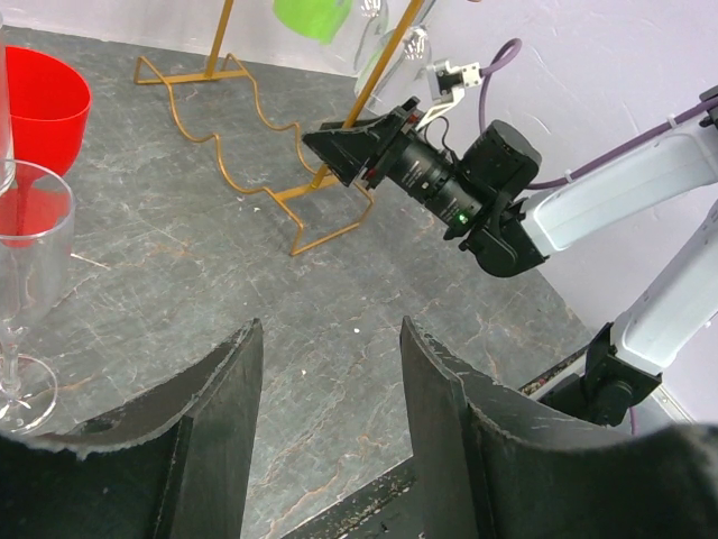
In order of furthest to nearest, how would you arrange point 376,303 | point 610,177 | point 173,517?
1. point 376,303
2. point 610,177
3. point 173,517

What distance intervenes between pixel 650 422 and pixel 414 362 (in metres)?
0.81

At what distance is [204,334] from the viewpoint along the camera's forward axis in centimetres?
47.1

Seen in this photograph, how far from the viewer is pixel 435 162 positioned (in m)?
0.52

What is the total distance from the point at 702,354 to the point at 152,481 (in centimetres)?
93.3

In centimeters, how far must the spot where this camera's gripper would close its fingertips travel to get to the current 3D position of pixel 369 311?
46.0

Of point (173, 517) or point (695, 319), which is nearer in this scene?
point (173, 517)

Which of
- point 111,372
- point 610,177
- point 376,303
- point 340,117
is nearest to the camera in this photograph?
point 111,372

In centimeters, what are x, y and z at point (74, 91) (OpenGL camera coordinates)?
(-22.2, 13.9, -36.7)

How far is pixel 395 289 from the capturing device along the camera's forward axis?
0.66m

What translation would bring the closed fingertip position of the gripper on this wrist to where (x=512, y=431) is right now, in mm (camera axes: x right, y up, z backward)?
(30, -4, 80)

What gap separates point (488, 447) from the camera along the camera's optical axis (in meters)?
0.07

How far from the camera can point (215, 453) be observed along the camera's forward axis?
8.5cm

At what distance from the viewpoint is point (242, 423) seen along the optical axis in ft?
0.36

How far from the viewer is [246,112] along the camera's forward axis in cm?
75.3

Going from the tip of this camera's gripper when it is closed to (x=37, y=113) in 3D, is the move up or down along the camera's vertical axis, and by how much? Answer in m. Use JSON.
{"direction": "up", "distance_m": 0.144}

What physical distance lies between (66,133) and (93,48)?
0.42m

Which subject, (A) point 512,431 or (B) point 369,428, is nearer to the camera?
(A) point 512,431

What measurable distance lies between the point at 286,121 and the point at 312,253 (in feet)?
0.94

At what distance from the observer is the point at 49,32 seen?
645 millimetres

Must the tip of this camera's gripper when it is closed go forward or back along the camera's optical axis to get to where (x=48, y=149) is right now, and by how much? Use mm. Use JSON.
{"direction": "forward", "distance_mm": 194}

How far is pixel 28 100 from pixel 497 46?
0.82 meters

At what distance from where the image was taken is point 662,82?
765 millimetres

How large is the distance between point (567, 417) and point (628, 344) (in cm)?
52.5

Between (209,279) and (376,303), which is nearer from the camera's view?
(209,279)

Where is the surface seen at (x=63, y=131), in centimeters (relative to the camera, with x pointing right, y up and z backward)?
(-21.4, 10.0, -34.1)

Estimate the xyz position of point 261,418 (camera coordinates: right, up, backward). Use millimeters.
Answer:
(-90, -138, -445)
